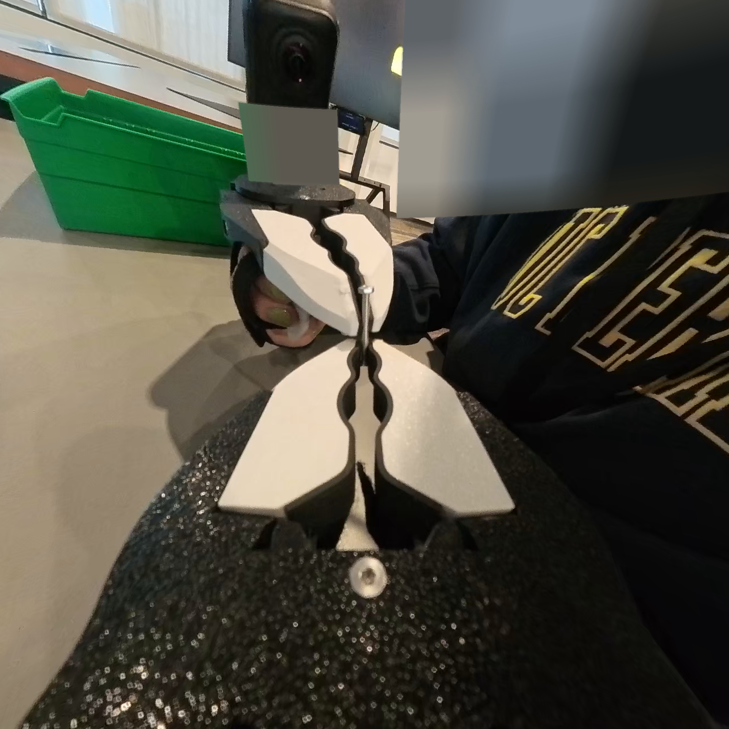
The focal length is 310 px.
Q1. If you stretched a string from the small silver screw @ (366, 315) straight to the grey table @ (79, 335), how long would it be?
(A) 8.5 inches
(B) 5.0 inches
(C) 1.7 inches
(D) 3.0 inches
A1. A

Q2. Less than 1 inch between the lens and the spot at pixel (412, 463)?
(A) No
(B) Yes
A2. A

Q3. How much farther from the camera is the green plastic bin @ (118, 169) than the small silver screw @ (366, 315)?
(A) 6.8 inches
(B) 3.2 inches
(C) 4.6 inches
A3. A

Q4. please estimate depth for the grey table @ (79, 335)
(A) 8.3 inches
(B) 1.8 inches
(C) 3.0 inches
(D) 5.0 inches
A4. A

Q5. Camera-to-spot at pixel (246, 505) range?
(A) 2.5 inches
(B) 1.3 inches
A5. A

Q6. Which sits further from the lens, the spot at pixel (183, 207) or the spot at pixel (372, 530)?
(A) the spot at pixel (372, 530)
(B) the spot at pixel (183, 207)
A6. B

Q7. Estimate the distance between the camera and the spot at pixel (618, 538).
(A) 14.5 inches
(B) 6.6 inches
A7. B

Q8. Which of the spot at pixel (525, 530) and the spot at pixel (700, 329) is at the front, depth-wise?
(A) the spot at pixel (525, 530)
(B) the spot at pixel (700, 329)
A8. A

